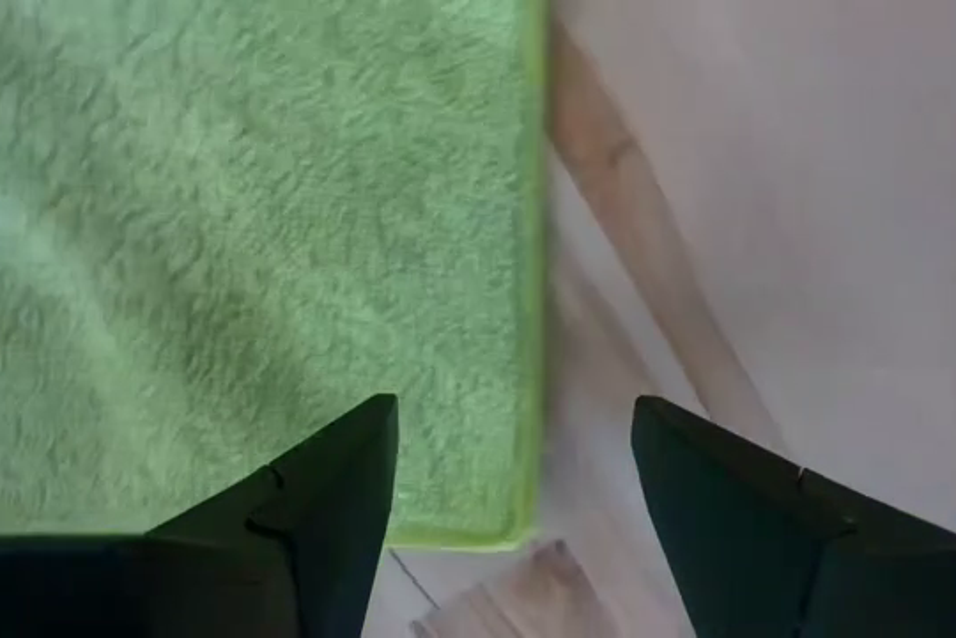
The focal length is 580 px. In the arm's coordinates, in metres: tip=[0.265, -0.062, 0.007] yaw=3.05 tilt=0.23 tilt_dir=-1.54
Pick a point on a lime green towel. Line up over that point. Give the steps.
Lime green towel: pixel (223, 197)
Spot straight below the gripper: (521, 399)
Error right in the image: about -0.064 m
Error up in the image: about 0.044 m
Image right, in the arm's axes = (cos(yaw), sin(yaw)) = (cos(3.05), sin(3.05)) = (-0.996, 0.091)
Image up, in the arm's axes = (-sin(yaw), cos(yaw)) = (-0.091, -0.996)
Move = error right * image right + error up * image up = -0.064 * (-0.996, 0.091) + 0.044 * (-0.091, -0.996) = (0.060, -0.050) m
Target = tip + move = (0.265, -0.062) + (0.060, -0.050) = (0.325, -0.112) m
Distance to move = sqrt(0.060^2 + (-0.050)^2) = 0.078 m
Lined up to begin with (within 0.02 m)? 0.078 >= 0.02, so no
